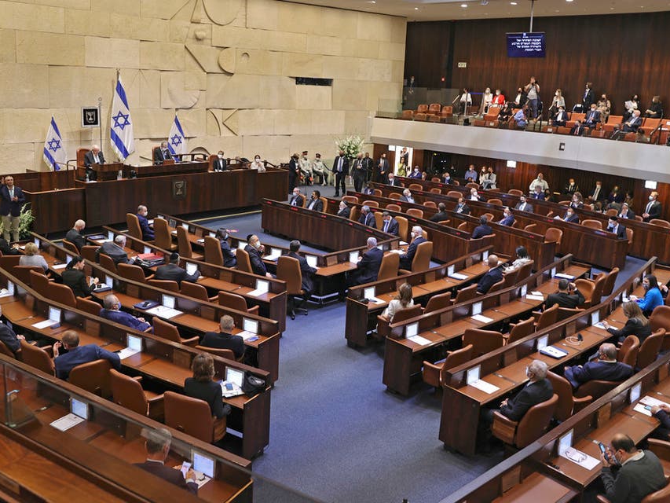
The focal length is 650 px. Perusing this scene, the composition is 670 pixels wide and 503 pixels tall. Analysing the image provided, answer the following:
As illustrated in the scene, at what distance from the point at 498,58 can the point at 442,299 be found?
17.5m

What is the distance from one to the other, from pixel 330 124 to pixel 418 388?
16502mm

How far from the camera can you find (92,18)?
16.4 m

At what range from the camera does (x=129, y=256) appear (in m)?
11.0

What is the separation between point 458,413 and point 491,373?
711 millimetres

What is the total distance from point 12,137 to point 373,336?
11.0 metres

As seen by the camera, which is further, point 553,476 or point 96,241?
point 96,241

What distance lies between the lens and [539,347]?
7733 mm

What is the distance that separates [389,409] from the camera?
24.7 feet

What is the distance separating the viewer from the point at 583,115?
67.4ft

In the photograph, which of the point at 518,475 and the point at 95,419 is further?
the point at 518,475

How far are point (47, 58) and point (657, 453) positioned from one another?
15.4m

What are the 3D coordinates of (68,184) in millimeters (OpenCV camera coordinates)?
(-6283, -1584, 15229)

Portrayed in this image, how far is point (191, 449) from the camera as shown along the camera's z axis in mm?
2934

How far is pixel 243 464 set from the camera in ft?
15.5

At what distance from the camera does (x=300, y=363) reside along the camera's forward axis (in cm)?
862

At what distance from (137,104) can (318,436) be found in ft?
44.7

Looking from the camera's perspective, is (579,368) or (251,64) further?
(251,64)

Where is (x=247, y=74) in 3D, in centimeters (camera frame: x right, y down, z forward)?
(-276, -556, 2037)

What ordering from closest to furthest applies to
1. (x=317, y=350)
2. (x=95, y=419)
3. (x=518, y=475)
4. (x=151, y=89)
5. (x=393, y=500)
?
(x=95, y=419), (x=518, y=475), (x=393, y=500), (x=317, y=350), (x=151, y=89)

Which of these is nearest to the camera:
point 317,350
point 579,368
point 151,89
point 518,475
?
point 518,475

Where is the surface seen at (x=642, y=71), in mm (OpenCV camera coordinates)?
(9643, -5663, 20663)

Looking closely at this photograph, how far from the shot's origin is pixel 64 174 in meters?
15.1
